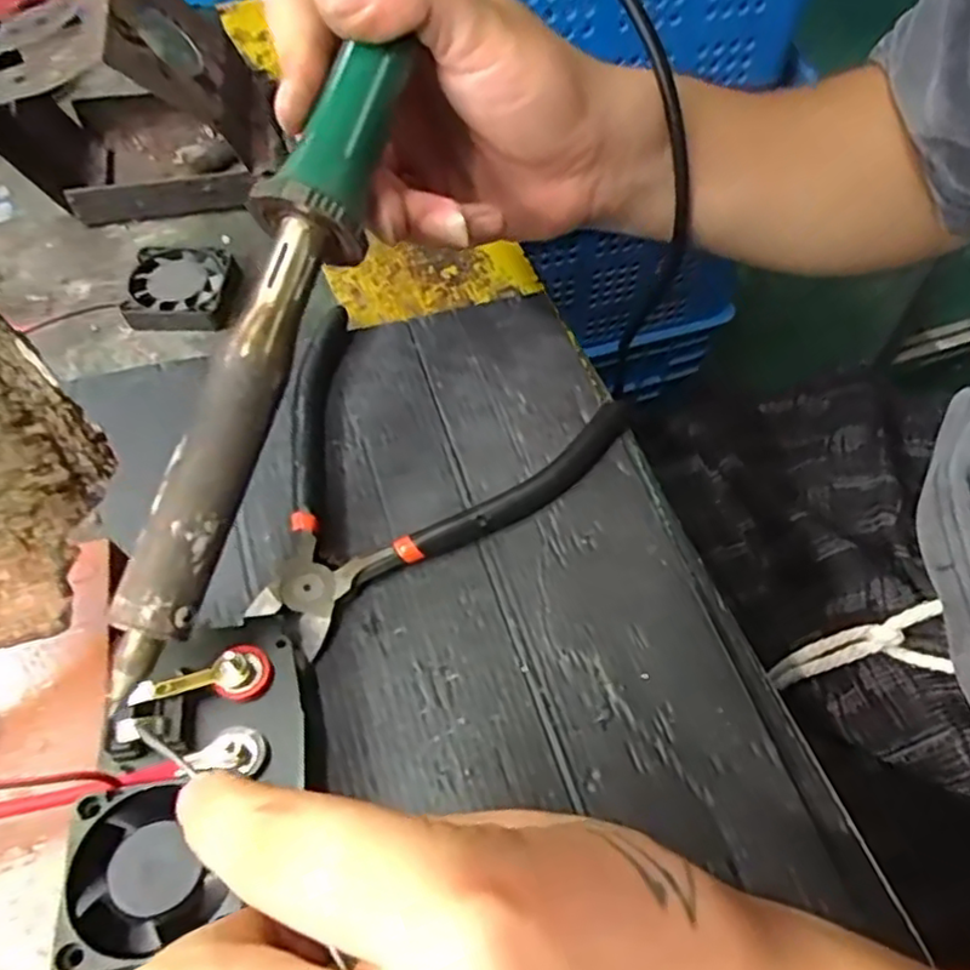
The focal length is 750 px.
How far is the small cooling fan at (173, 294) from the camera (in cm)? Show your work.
Opposite edges: (126, 289), (237, 289)
Physical size ≈ 4.8 cm
Apparent size = 237 - 126 = 111 px
Distance from the camera = focal length × physical size / apparent size = 750 × 4.8 / 111 = 32.4 cm
